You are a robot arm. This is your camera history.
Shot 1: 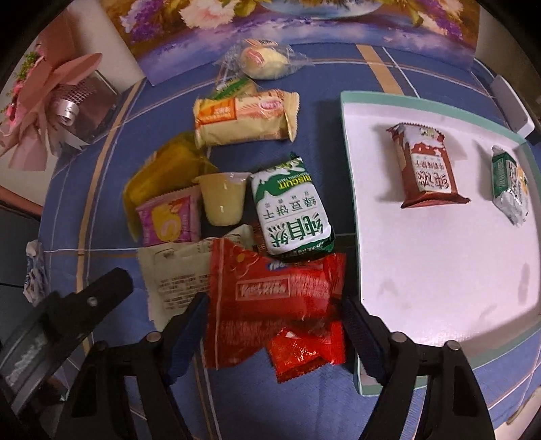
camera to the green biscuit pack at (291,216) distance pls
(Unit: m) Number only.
0.127

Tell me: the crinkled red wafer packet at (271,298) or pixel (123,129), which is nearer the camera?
crinkled red wafer packet at (271,298)

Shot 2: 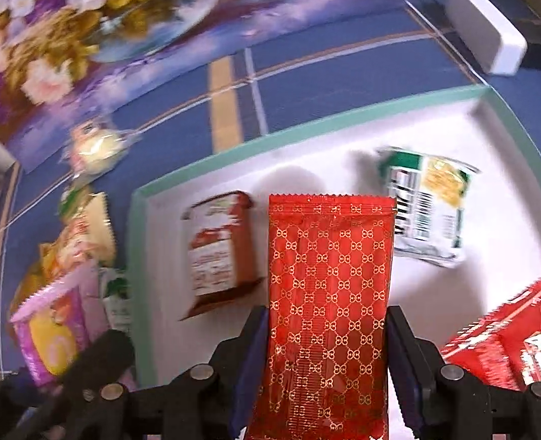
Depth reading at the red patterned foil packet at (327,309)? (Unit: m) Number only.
0.115

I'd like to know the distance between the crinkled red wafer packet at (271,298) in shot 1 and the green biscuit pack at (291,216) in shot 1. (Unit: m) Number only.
0.053

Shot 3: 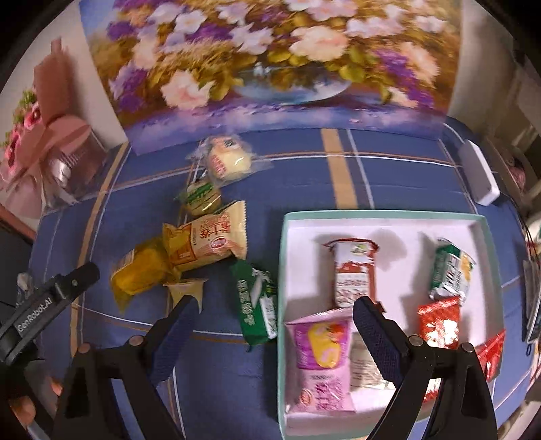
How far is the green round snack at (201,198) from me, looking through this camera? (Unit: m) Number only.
0.240

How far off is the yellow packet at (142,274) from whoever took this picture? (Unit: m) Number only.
0.191

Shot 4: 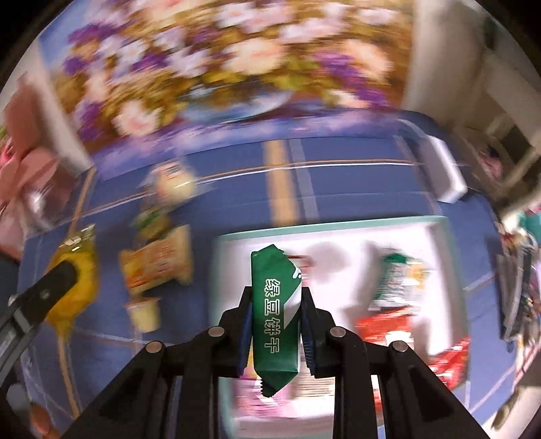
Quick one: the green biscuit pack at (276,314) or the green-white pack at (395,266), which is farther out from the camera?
green-white pack

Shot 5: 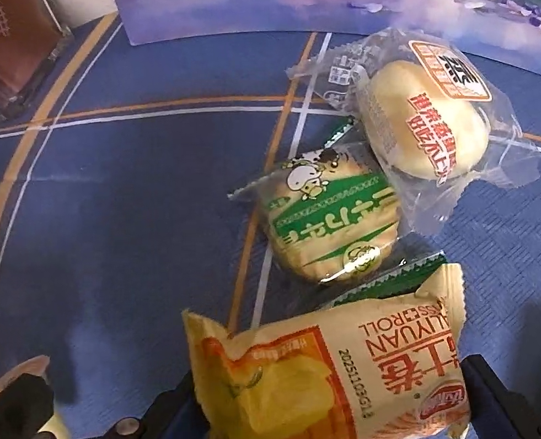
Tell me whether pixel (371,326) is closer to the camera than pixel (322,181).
Yes.

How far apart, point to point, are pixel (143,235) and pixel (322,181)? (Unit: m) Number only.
0.093

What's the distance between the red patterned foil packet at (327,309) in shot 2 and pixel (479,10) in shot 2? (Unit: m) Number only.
0.296

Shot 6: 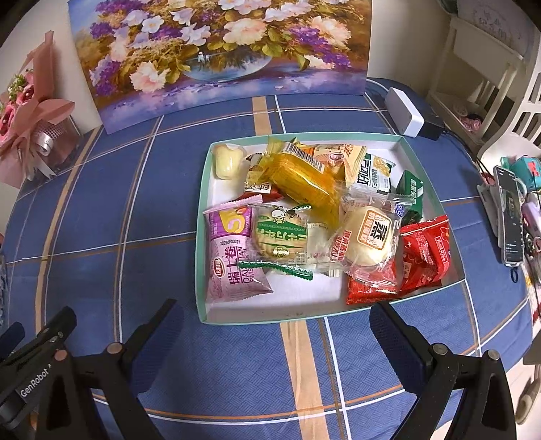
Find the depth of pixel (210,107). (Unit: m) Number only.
0.397

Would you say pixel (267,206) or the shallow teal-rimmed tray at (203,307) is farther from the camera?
pixel (267,206)

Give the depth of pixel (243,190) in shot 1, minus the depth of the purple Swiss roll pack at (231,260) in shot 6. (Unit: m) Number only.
-0.049

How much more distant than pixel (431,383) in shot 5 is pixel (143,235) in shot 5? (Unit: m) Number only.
0.085

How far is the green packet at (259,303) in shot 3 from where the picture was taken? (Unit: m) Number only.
0.165

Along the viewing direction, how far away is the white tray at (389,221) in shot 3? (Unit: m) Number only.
0.213

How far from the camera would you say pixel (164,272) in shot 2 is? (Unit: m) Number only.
0.230

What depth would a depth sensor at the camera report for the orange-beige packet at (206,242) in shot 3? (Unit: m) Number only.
0.196

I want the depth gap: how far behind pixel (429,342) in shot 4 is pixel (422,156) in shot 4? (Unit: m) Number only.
0.106

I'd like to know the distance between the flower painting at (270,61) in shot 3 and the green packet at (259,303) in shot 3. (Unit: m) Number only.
0.298

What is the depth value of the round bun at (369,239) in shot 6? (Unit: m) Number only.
0.176

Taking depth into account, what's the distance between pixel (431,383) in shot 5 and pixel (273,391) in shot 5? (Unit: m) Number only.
0.045

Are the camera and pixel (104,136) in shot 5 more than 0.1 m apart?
Yes.

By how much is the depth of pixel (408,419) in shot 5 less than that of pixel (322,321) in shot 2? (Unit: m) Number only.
0.039

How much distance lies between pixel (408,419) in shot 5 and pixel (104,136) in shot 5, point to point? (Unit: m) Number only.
0.223

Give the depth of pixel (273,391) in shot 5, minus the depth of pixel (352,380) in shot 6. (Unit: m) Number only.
-0.081

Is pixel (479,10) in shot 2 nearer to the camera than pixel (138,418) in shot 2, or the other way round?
pixel (138,418) in shot 2

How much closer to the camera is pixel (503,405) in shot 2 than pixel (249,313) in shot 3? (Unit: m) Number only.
0.111

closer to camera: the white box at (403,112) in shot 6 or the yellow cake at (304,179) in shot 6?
yellow cake

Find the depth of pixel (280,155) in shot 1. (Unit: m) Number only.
0.173

